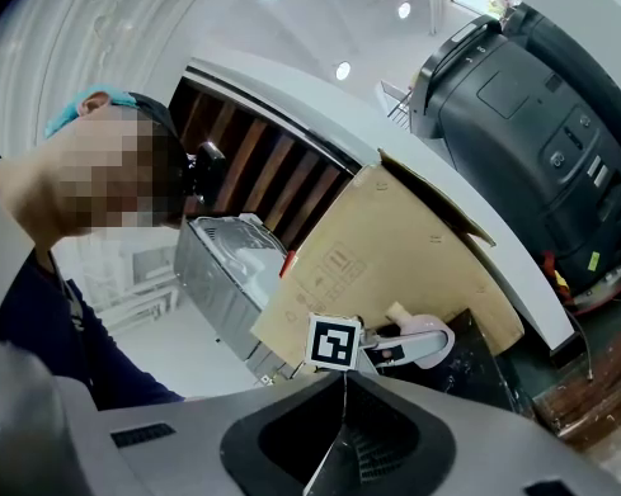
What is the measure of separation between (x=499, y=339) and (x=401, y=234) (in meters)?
0.297

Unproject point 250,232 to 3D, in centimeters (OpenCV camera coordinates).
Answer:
(-40.3, -10.5, 130.4)

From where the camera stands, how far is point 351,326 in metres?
0.220

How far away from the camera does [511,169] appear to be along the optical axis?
0.366 metres

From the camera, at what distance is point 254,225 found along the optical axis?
4.596ft

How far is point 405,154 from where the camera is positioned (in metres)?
0.434

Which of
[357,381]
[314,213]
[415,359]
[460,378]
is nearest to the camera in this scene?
[357,381]

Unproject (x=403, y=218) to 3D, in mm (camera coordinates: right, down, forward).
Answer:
(145, -49, 280)

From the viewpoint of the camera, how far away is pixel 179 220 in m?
1.788

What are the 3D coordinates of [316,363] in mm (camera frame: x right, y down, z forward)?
(4, 144, 215)

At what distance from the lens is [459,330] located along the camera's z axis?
21.7cm

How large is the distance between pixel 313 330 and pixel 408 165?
45.1cm

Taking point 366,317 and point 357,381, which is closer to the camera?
point 357,381

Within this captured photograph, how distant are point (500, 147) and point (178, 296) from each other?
3107 mm

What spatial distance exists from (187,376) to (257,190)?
222.8 centimetres

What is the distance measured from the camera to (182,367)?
1876mm

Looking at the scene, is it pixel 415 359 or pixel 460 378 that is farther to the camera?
pixel 415 359

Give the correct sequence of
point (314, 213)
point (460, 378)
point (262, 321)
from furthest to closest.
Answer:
point (314, 213) > point (262, 321) > point (460, 378)

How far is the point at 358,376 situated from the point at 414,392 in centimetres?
3.1

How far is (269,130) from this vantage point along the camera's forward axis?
4.961 feet

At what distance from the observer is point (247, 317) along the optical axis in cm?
94.1

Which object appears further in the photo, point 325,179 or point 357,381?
point 325,179

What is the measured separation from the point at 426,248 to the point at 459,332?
0.144 metres
